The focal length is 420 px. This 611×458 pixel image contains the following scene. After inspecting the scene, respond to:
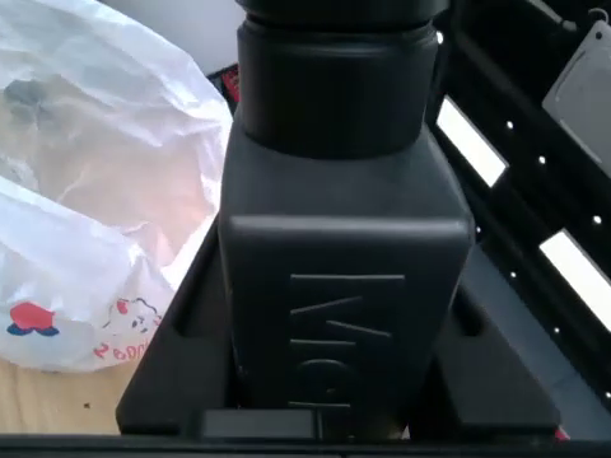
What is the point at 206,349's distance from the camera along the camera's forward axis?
0.08 meters

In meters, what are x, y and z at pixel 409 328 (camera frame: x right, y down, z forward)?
(0.017, 0.016, 0.067)

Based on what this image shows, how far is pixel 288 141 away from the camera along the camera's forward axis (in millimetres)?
66

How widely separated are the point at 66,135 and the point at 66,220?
0.24 m

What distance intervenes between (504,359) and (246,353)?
0.05 m

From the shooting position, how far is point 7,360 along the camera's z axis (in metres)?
0.23

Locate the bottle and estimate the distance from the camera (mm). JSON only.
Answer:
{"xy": [343, 293], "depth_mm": 63}

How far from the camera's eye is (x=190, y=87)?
36.2cm

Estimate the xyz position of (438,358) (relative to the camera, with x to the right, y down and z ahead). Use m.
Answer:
(0.024, 0.024, 0.077)

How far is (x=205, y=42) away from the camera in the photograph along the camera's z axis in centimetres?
66.0

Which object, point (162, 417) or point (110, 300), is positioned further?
point (110, 300)

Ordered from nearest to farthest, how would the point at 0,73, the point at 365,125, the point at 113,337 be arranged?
the point at 365,125 < the point at 113,337 < the point at 0,73

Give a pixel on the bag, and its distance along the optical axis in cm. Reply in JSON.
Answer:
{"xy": [45, 218], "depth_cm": 20.6}

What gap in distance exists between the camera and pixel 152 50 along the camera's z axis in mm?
334

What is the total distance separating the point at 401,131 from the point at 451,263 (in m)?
0.02

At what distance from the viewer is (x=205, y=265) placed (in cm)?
9.2

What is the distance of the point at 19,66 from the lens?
0.33 metres
